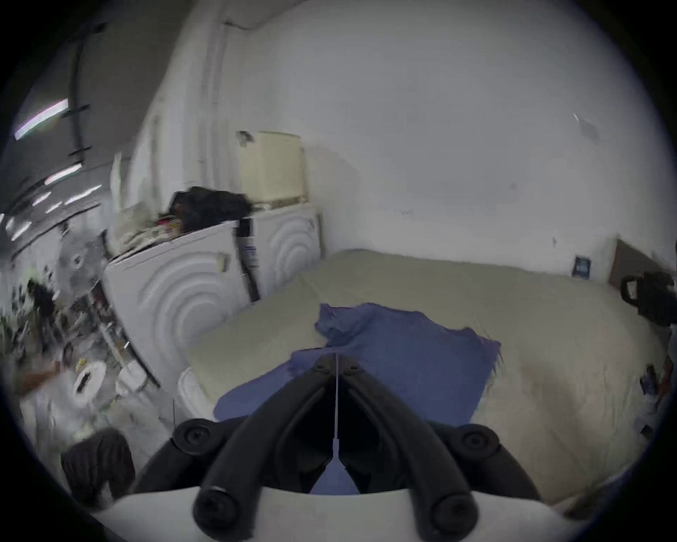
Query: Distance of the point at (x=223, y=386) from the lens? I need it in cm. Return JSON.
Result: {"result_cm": 40.7}
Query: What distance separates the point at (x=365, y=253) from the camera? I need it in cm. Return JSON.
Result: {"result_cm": 122.8}
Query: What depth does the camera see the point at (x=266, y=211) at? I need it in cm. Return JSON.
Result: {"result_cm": 96.8}
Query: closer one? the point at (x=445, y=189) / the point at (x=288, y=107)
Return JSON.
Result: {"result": "point at (x=445, y=189)"}
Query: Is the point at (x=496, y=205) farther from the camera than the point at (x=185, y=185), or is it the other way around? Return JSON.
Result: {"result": "point at (x=185, y=185)"}
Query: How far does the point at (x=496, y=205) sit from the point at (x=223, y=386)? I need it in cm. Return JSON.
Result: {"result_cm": 143.9}
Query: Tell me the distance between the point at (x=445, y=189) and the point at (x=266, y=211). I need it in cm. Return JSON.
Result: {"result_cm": 99.8}
